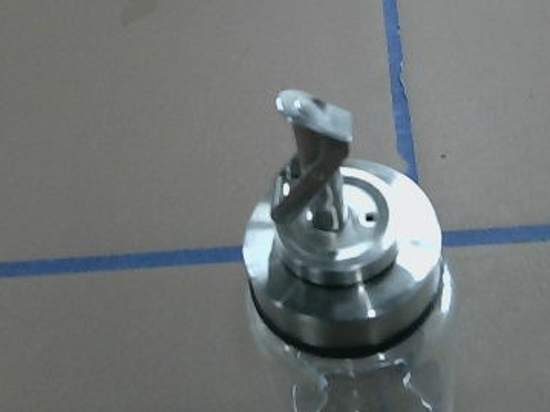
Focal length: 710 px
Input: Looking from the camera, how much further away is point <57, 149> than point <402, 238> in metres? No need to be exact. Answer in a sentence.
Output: The extra depth of point <57, 149> over point <402, 238> is 0.28 m.
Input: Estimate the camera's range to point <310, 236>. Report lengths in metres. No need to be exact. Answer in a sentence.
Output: Along the camera's viewing axis, point <310, 236> is 0.17 m out.
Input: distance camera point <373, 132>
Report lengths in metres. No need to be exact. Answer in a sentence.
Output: Point <373, 132> has a depth from the camera of 0.42 m.
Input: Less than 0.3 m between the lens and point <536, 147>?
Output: No.
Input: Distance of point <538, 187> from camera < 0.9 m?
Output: Yes.
